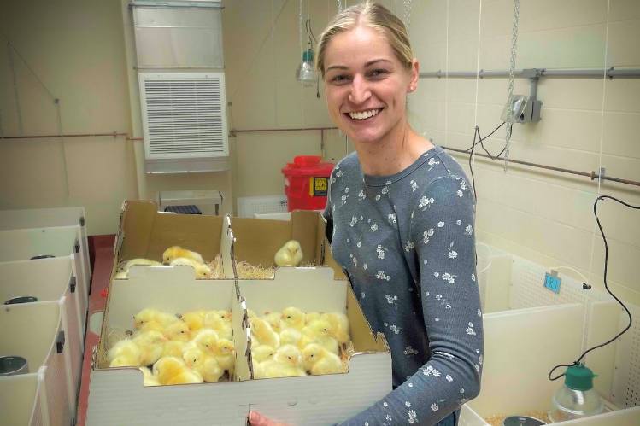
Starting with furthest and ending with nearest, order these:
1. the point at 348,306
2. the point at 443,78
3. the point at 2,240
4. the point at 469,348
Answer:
the point at 443,78 > the point at 2,240 > the point at 348,306 > the point at 469,348

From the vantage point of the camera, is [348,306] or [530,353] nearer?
[348,306]

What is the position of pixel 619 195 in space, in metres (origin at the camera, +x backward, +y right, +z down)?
(-2.40, 1.33, -0.08)

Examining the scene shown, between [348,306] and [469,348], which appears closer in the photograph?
[469,348]

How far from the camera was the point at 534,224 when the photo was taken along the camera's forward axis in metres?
2.95

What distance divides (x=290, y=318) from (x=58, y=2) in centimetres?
430

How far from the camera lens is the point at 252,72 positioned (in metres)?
5.26

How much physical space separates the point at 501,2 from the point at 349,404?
279 cm

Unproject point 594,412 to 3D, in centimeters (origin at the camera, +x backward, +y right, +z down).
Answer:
(-208, 105, 77)

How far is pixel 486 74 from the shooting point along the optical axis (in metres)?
3.26

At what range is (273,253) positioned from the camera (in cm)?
264

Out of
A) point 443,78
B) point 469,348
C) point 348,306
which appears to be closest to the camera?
point 469,348

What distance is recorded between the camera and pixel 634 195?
2.32m

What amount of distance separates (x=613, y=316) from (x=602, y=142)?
0.78m

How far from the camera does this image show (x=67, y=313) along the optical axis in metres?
2.24

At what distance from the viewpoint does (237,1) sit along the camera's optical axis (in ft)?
16.7

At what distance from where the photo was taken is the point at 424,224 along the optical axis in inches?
36.9

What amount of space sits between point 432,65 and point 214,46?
1.81 metres

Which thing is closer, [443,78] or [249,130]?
[443,78]

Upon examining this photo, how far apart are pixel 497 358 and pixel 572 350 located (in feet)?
1.29

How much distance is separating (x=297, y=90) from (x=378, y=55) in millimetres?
4505

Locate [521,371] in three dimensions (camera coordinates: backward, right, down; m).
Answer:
(-2.35, 0.87, 0.69)

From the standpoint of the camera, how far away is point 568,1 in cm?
261
